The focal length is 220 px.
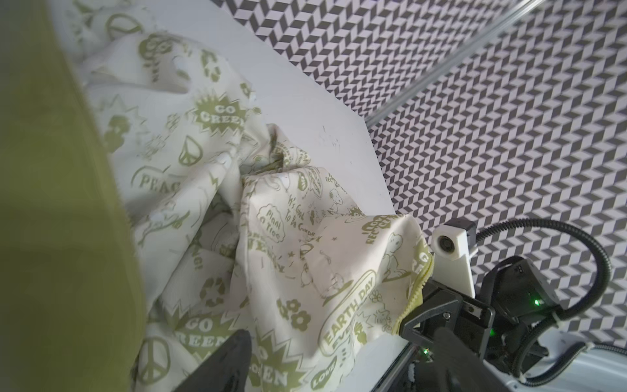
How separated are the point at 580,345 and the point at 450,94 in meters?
0.688

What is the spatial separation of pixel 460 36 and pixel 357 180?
1.655ft

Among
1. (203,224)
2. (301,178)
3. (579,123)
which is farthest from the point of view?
(579,123)

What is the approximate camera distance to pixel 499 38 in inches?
24.85

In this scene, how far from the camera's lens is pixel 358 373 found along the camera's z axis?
349mm

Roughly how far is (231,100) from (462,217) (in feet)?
2.305

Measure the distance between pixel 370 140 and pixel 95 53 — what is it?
0.793 m

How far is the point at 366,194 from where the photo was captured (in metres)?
0.624

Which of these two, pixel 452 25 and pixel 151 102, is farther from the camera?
pixel 452 25

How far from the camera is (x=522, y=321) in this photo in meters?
0.246

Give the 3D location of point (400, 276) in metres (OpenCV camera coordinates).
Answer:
(0.084, 0.072, 0.199)

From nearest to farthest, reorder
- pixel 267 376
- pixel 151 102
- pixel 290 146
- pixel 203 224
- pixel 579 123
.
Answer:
pixel 267 376, pixel 151 102, pixel 203 224, pixel 290 146, pixel 579 123

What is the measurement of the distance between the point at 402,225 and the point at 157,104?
24.8cm

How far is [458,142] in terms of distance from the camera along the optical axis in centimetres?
68.1

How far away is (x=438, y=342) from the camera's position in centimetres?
8.1

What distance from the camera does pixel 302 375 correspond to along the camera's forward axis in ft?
0.459

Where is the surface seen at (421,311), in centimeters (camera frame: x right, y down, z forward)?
(11.2, 11.1, 21.1)

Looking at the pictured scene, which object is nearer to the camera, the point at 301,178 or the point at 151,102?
the point at 151,102

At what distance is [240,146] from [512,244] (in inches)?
28.89

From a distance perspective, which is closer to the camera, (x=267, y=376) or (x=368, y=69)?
(x=267, y=376)

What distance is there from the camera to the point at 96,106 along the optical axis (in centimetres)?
19.2

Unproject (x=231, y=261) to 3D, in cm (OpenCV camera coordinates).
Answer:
(-8.3, 6.5, 23.5)

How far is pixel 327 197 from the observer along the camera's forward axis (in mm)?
391
